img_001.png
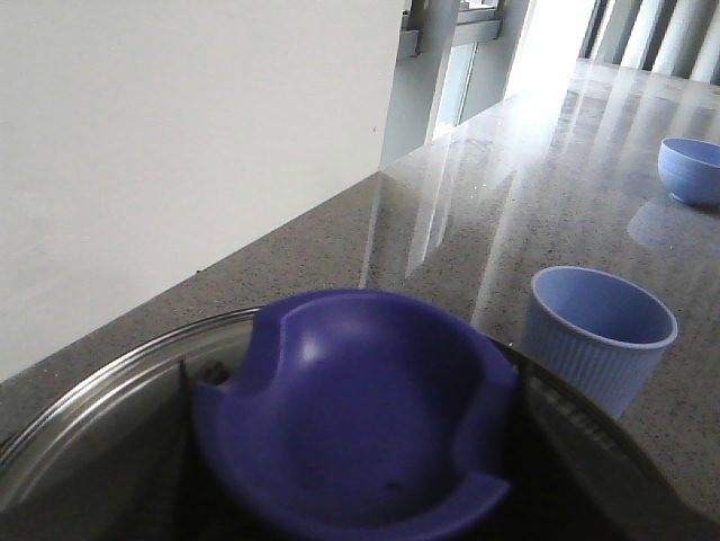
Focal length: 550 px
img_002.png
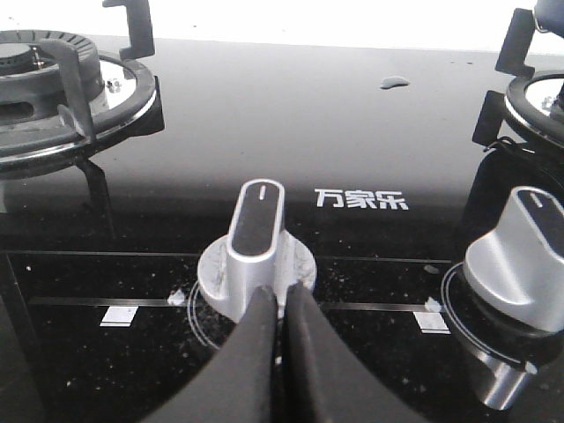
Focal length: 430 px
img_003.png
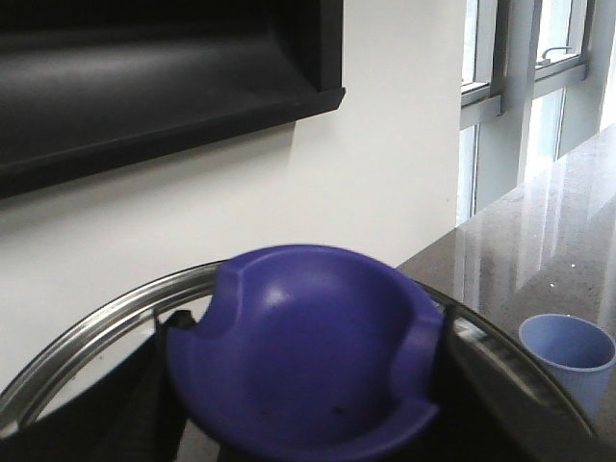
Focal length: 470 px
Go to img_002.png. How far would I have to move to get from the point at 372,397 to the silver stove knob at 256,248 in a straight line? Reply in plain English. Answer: The point at 372,397 and the silver stove knob at 256,248 are 6.7 cm apart.
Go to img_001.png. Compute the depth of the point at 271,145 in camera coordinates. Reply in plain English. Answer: The distance between the camera and the point at 271,145 comes out to 52.8 cm.
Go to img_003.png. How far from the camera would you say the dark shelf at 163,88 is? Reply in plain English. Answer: From the lens, the dark shelf at 163,88 is about 39.6 cm away.
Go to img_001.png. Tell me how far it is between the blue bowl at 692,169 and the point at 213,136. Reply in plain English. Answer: As the crow flies, the blue bowl at 692,169 to the point at 213,136 is 67.2 cm.
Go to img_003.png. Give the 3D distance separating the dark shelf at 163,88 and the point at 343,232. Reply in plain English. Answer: From the dark shelf at 163,88 to the point at 343,232 it is 35.1 cm.
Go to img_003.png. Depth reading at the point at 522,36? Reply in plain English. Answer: The distance between the camera and the point at 522,36 comes out to 150.8 cm.
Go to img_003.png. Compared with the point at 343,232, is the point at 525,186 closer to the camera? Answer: No.
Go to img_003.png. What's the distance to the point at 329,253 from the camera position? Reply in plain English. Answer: The camera is separated from the point at 329,253 by 13.1 cm.
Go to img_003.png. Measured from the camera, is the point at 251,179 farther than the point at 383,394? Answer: Yes.
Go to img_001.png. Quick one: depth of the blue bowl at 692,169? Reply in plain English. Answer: From where the picture was taken, the blue bowl at 692,169 is about 78.3 cm away.
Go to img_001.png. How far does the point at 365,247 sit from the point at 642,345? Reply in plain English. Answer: Measured in 3D, the distance from the point at 642,345 to the point at 365,247 is 31.9 cm.
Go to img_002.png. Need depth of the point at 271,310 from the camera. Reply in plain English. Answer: The distance between the lens and the point at 271,310 is 9.6 cm.
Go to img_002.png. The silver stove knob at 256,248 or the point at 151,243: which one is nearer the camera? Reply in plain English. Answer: Of the point at 151,243 and the silver stove knob at 256,248, the one nearer the lens is the silver stove knob at 256,248.
